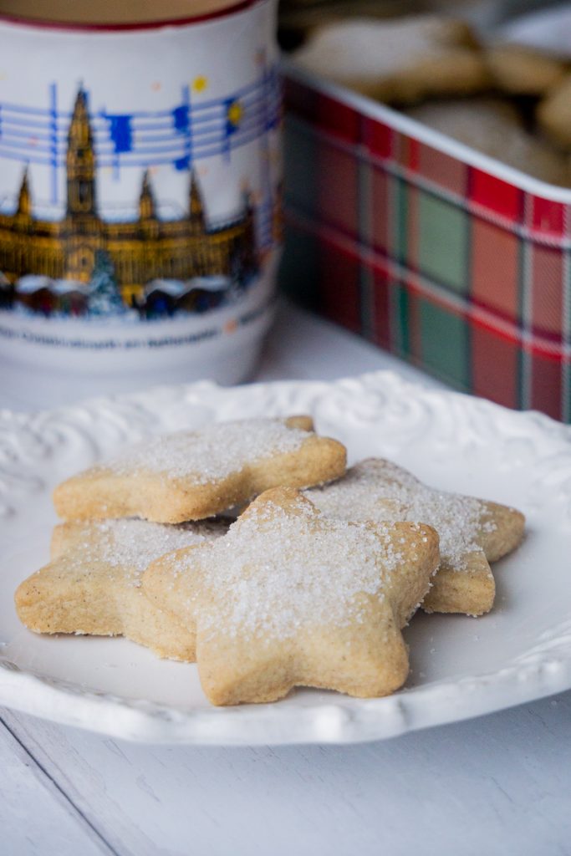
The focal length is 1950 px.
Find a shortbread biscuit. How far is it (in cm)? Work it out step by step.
Pixel: (297, 601)
Endpoints: (155, 603), (425, 591)
Size in pixels = √((425 − 155)² + (603 − 591)²) = 270 px
Actual size ≈ 5.7 cm
Distance = focal length × actual size ÷ size in pixels = 1950 × 5.7 ÷ 270 = 41.2 cm
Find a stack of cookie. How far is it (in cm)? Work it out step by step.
Pixel: (262, 563)
Endpoints: (29, 577), (505, 553)
Size in pixels = √((505 − 29)² + (577 − 553)²) = 477 px
Actual size ≈ 10.6 cm
Distance = focal length × actual size ÷ size in pixels = 1950 × 10.6 ÷ 477 = 43.3 cm
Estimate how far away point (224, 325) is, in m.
0.57
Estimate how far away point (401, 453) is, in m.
0.51
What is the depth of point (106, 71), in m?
0.51
